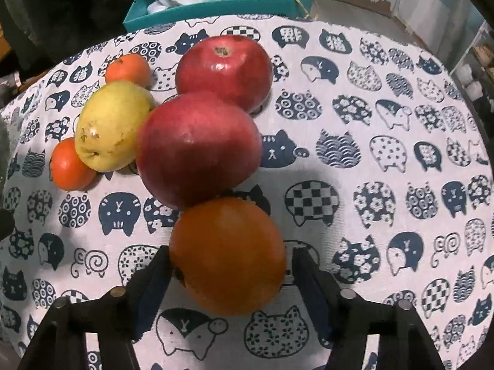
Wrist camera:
How wide is the bigger orange at (x=226, y=245), for grasping purposes?
50 millimeters
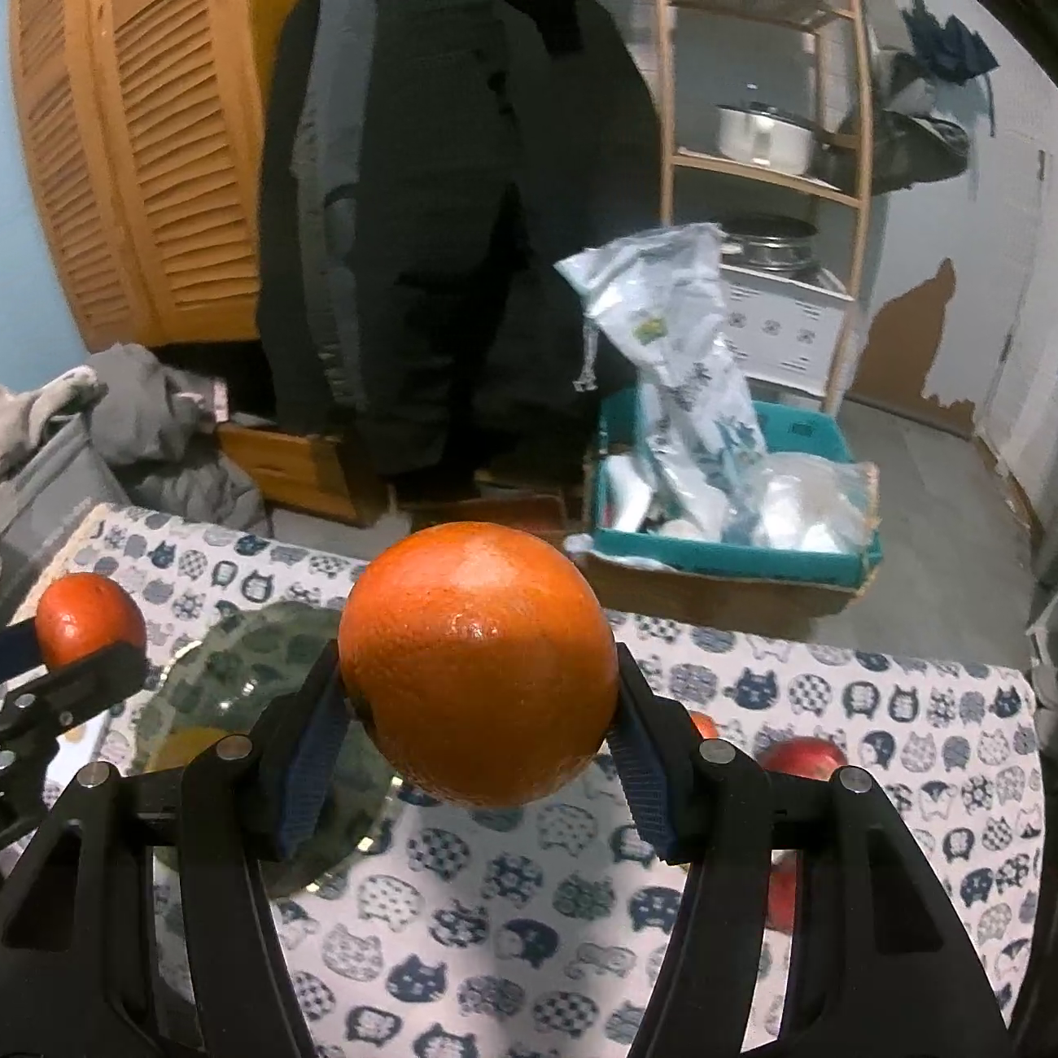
How wide is the orange at (x=475, y=640), for grasping purposes?
50 millimeters
